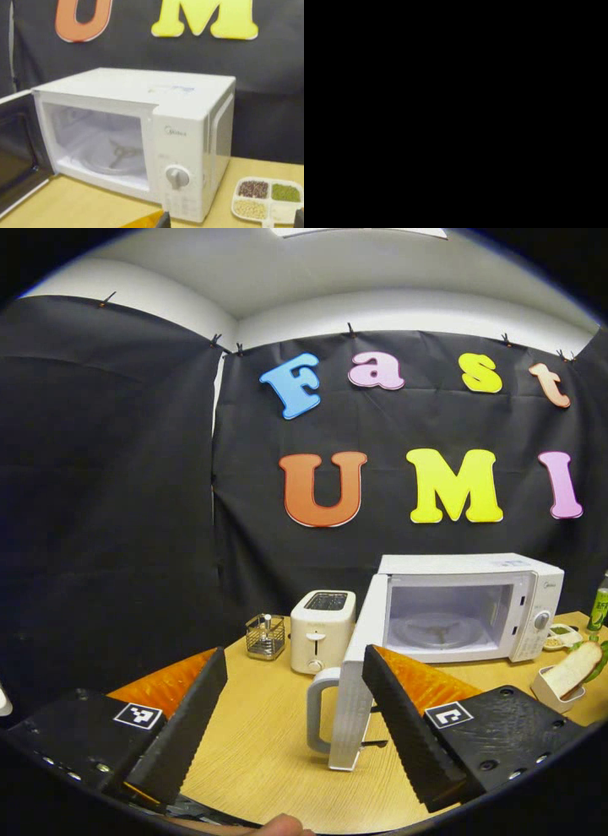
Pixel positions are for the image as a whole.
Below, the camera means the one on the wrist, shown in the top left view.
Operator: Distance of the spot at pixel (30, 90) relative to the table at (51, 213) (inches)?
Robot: Roughly 12.1 in in a straight line.
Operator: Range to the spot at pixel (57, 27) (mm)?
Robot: Looks like 942 mm.
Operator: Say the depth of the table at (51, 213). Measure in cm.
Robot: Somewhere near 47.8 cm.
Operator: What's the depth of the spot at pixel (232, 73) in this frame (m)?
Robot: Roughly 0.711 m.
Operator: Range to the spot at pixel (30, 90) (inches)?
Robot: The camera is 20.4 in from the spot at pixel (30, 90).
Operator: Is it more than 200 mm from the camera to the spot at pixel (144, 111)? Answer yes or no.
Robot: Yes
